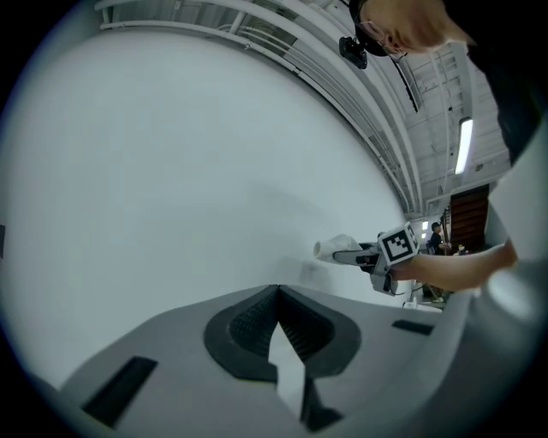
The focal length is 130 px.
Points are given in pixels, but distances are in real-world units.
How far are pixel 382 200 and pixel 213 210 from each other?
152.3cm

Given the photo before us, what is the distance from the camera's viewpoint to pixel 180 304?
0.621ft

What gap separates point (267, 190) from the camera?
1.177 ft

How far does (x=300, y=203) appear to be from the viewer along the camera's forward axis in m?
0.42

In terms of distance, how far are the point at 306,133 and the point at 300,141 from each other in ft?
0.37

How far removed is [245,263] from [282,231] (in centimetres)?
13.4

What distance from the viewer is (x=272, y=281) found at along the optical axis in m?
0.30

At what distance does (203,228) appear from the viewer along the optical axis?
0.25 m

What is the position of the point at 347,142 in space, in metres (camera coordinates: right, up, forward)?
(0.604, 0.633, 0.902)

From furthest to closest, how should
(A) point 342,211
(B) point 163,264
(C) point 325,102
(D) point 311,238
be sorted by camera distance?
(C) point 325,102 > (A) point 342,211 > (D) point 311,238 > (B) point 163,264

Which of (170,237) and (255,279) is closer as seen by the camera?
(170,237)

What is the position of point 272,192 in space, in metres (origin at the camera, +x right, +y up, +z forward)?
(-0.005, 0.076, 0.367)

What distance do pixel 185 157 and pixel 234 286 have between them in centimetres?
31.7

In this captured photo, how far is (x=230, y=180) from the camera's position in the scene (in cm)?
30.6

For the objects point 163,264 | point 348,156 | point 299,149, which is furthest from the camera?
point 348,156

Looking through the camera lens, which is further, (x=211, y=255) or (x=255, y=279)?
(x=255, y=279)

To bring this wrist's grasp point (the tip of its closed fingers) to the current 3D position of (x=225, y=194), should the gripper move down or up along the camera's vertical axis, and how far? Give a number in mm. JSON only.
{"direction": "up", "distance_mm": 109}

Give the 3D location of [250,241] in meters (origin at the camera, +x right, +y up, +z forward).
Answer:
(-0.057, -0.056, 0.299)

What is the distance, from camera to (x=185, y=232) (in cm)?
22.9

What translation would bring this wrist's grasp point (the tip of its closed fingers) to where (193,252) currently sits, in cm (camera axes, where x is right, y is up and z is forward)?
(-17.0, -1.6, 11.9)

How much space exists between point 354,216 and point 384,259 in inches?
17.24

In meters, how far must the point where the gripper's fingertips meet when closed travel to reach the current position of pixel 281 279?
0.23

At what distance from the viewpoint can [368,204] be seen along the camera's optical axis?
81.1 centimetres

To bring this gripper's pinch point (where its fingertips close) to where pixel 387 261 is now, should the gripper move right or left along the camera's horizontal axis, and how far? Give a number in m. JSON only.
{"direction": "right", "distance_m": 0.235}

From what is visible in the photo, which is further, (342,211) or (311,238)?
(342,211)

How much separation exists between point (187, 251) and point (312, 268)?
1.145 ft

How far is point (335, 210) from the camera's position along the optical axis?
0.53 m
